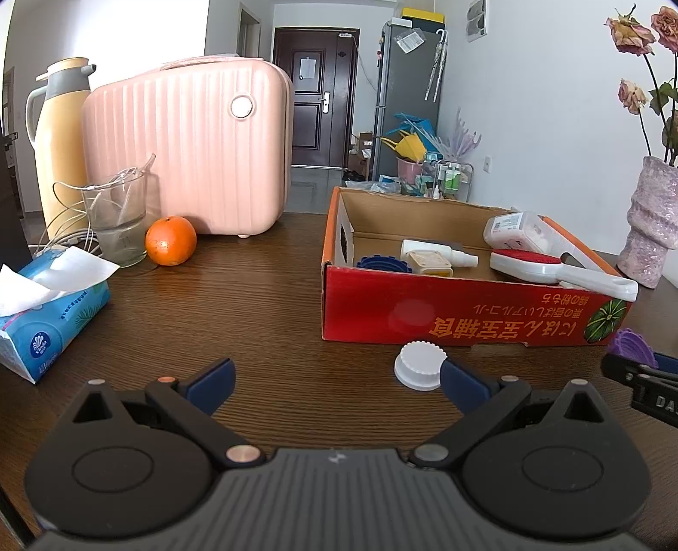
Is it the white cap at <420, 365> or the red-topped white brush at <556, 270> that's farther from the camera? the red-topped white brush
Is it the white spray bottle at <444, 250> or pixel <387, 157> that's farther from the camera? pixel <387, 157>
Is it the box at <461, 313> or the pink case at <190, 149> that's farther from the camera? the pink case
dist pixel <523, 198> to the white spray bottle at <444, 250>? My estimate is 118.1 centimeters.
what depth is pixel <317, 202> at Close to 309.7 centimeters.
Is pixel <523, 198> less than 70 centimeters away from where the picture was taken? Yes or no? No.
